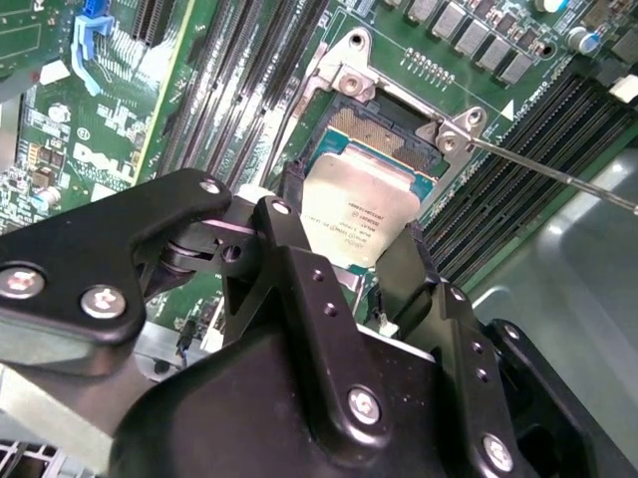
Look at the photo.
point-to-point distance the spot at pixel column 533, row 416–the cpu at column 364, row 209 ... 8.2 centimetres
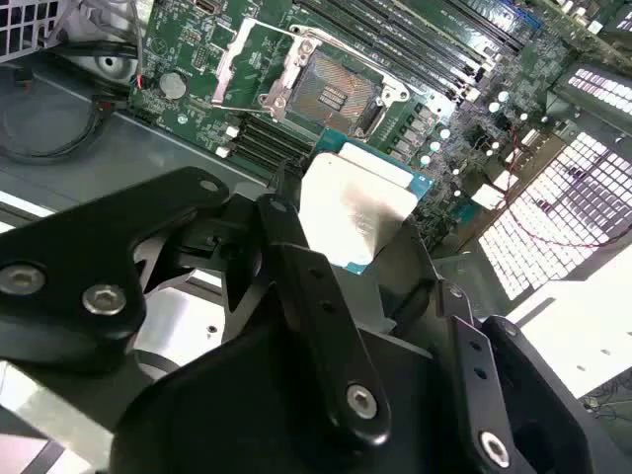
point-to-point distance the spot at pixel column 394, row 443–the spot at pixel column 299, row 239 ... 5.4 centimetres
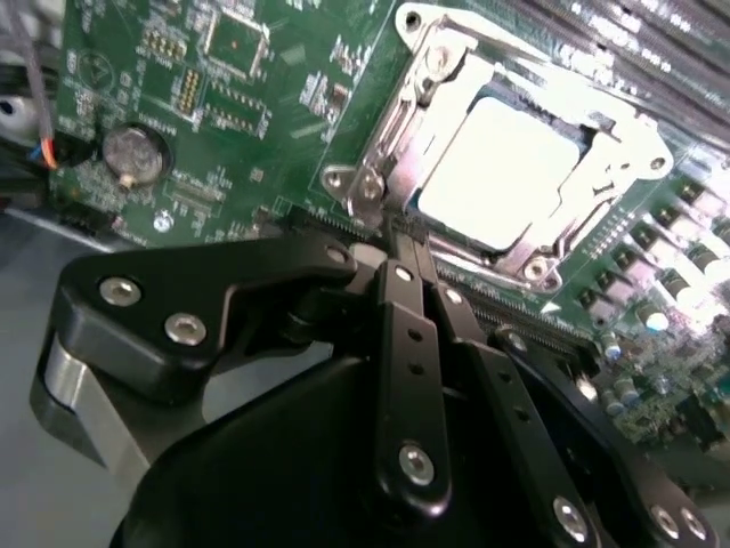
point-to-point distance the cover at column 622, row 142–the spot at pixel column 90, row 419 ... 16.0 centimetres
